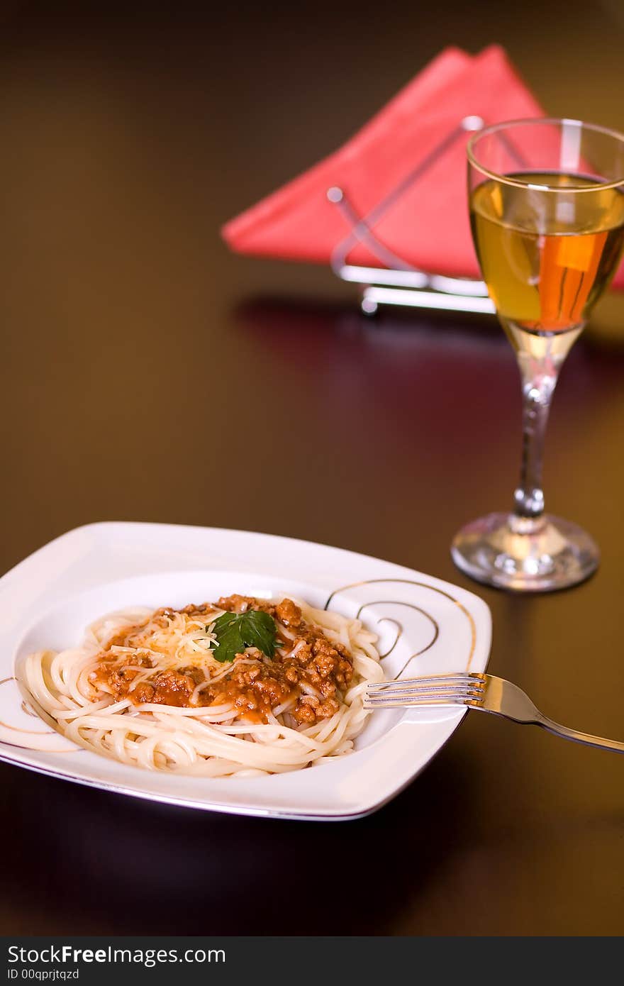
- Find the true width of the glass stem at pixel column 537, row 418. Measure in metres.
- Around 0.011 metres.
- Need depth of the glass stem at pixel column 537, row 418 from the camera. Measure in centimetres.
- Around 88.0 centimetres.
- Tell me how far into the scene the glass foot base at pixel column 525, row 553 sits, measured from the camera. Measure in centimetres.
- Around 87.8 centimetres.
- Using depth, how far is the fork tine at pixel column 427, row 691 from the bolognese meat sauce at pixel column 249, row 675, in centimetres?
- Around 7.4 centimetres.
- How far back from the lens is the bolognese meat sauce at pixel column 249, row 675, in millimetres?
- Around 740 millimetres.
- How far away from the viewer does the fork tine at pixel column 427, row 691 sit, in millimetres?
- Around 712 millimetres.
